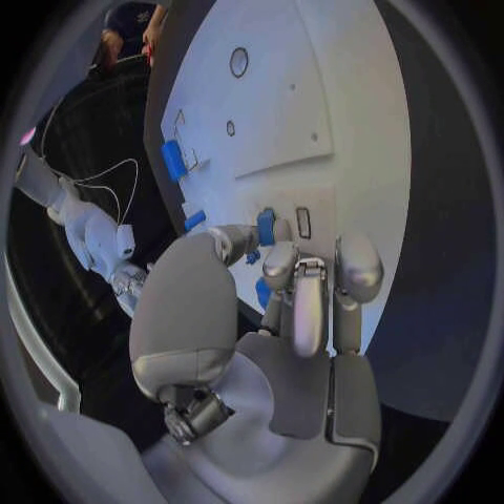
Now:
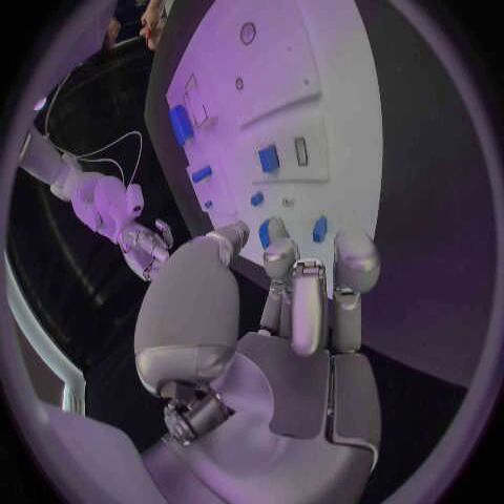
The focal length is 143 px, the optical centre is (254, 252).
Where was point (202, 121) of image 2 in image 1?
[192, 165]
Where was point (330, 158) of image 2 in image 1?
[338, 233]
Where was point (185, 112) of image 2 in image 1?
[177, 148]
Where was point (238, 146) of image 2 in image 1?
[233, 198]
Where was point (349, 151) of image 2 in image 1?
[362, 229]
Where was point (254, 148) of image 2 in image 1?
[250, 206]
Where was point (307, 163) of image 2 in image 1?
[310, 236]
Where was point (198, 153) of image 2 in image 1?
[193, 194]
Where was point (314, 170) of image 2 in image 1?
[318, 244]
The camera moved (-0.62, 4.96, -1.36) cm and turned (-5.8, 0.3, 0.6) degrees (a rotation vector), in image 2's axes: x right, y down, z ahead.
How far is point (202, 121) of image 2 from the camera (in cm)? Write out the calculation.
In image 1: (192, 165)
Lens distortion: too large to triangulate
Estimated depth ≈ 17.5 cm
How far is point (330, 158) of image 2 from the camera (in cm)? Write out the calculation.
In image 1: (338, 233)
Lens distortion: too large to triangulate
Estimated depth ≈ 11.5 cm
